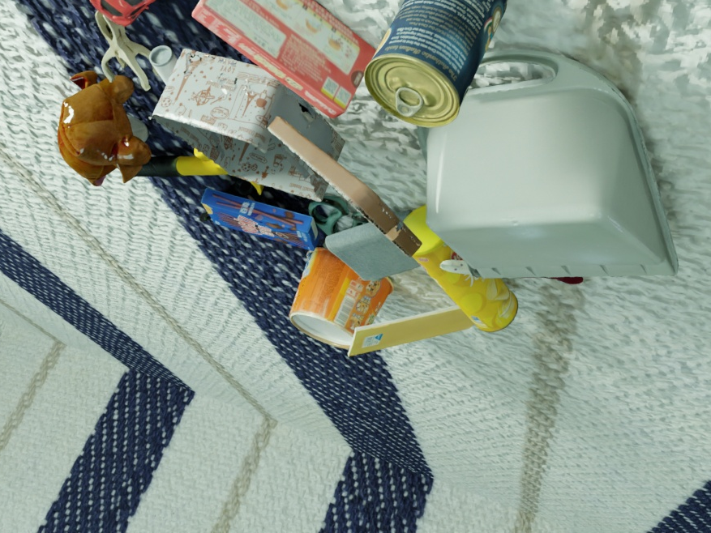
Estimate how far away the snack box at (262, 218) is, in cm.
104.9
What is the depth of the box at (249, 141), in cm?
75.2
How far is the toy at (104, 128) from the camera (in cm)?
95.8
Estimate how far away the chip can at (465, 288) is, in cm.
95.8
